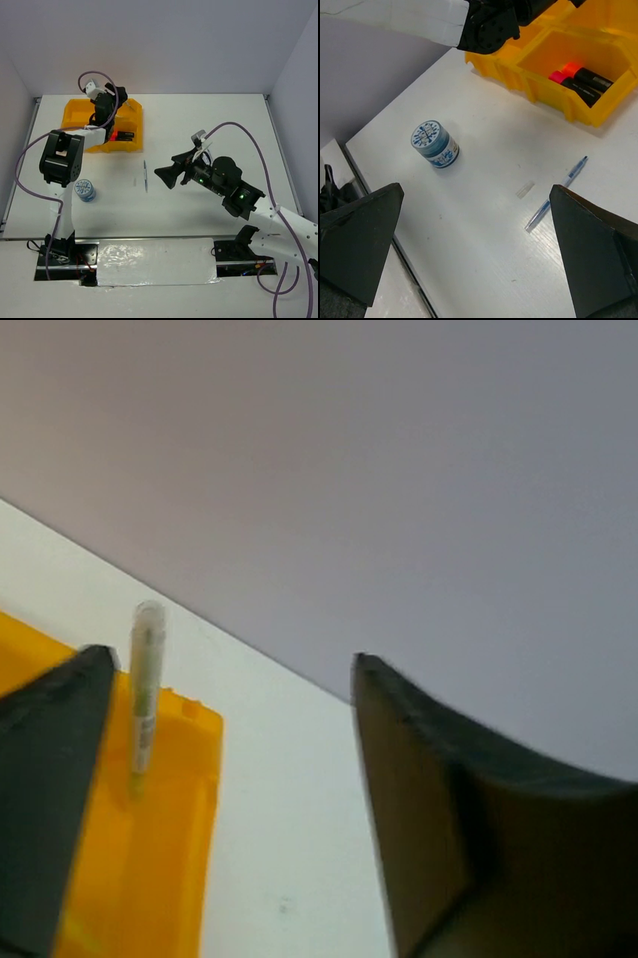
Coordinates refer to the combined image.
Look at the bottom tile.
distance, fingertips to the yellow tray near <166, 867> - 14 cm.
